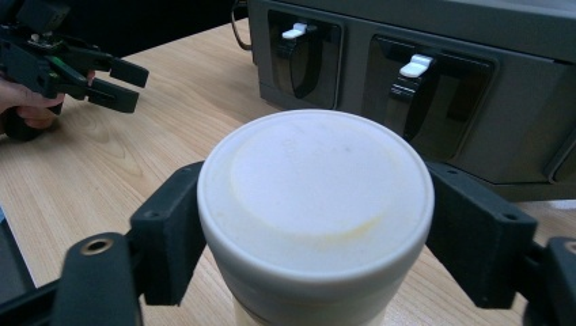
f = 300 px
Relative to the jar seen at (315,204), how far back does the spot at (30,272) sit? -> 0.111m
how far the spot at (220,102) from the jar seen at (315,204) -> 0.285m
Which one is closer up, the spot at (220,102) or the spot at (343,298)? -> the spot at (343,298)
Distance of the spot at (127,23) from the lens? -> 1.044m
What distance is the spot at (147,83) from the camera at? -> 0.373m
i need the depth for the spot at (184,253) -> 0.072m
